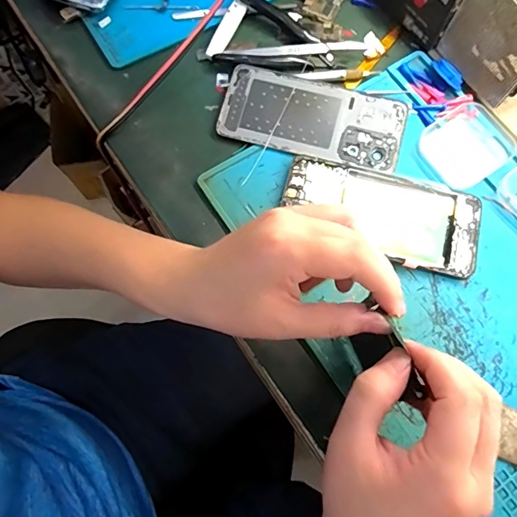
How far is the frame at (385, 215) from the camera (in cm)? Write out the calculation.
Edges: (281, 197), (478, 239)
Physical size: about 16.4 cm
Size in pixels = sqrt((478 - 281)^2 + (239 - 197)^2) = 201 px
Focal length: about 430 px
Depth = focal length * physical size / size in pixels = 430 * 16.4 / 201 = 35.1 cm
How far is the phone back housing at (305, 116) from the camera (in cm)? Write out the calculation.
Edges: (224, 98), (401, 140)
Physical size: about 16.0 cm
Size in pixels = sqrt((401 - 224)^2 + (140 - 98)^2) = 182 px
Depth = focal length * physical size / size in pixels = 430 * 16.0 / 182 = 37.8 cm
